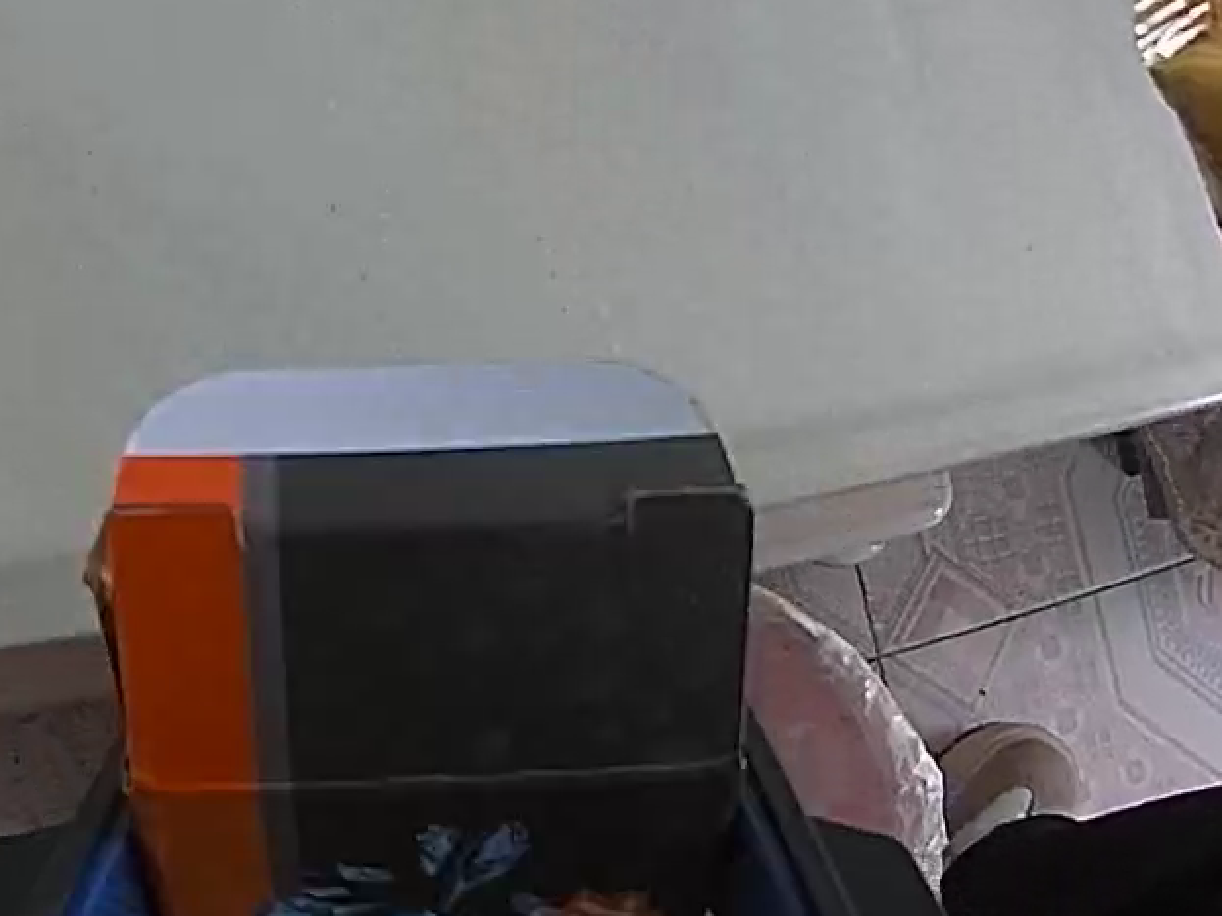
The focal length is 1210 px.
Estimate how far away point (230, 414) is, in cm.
9.7
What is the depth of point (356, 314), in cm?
22.2
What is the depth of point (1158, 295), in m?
0.241
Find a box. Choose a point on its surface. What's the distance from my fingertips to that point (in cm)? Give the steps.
Where the fingertips would meet: pixel (434, 741), depth ≈ 13.1 cm
Box: pixel (424, 624), depth ≈ 9.0 cm
Forward = object depth - fingertip depth = 9.0 - 13.1 = -4.1 cm
Right of the fingertips ≈ -0.1 cm
Down from the fingertips ≈ -2.0 cm
Distance = √(forward² + right² + down²) = √((-4.1)² + (-0.1)² + (-2.0)²) = 4.6 cm
